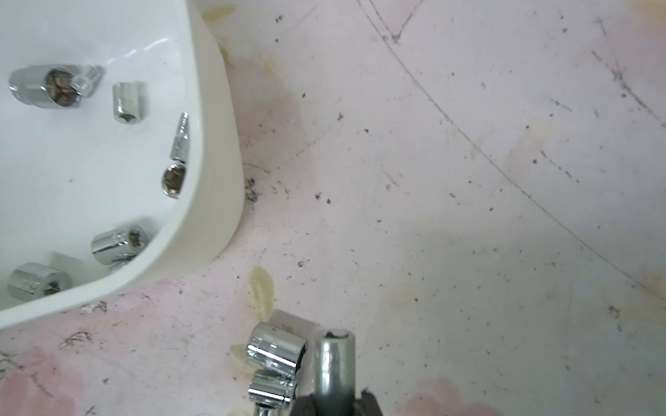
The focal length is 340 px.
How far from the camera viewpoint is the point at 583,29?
17.4 centimetres

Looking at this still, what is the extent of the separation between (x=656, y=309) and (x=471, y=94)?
121 millimetres

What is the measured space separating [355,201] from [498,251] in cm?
7.2

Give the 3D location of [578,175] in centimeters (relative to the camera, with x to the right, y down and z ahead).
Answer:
(11.5, -1.4, 16.0)

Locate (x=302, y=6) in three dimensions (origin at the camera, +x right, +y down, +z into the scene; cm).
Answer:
(-1.8, -11.2, 20.6)

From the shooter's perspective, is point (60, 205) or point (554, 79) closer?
point (554, 79)

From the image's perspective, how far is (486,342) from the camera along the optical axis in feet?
0.497

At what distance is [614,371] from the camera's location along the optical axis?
0.141 m

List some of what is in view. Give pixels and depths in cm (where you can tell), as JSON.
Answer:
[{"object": "storage box", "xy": [214, 161]}, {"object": "slim socket", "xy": [333, 359], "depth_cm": 8.5}]

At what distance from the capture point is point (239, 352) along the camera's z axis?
0.170 meters

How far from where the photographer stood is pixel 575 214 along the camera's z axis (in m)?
0.156

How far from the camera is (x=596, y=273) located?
0.492ft

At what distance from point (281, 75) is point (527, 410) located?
0.653ft

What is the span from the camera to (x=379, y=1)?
197 millimetres

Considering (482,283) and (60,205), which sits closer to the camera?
(482,283)

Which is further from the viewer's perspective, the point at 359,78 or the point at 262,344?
the point at 359,78

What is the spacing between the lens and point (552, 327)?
148 millimetres

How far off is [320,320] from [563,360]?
0.109m
